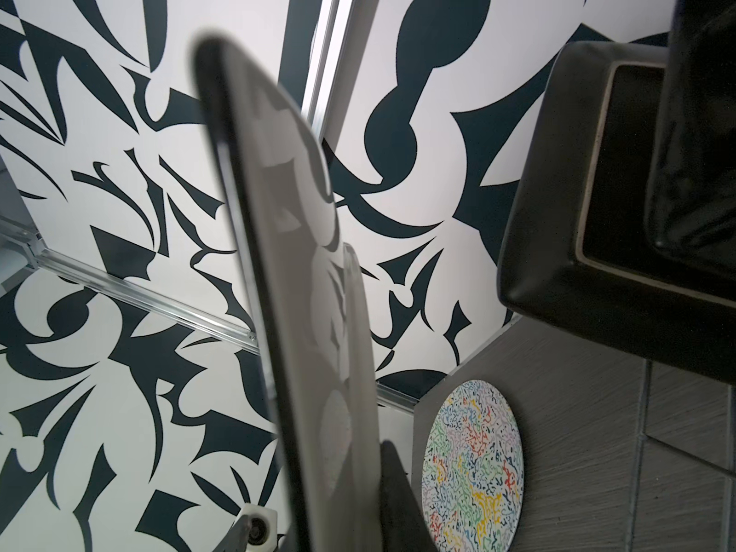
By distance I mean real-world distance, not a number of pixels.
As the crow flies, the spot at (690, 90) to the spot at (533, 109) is 11.2 inches.
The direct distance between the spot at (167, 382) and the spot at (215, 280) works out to 8.8 inches.
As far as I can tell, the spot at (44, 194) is 22.3 inches from the camera.
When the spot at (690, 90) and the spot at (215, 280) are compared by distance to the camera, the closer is the spot at (690, 90).
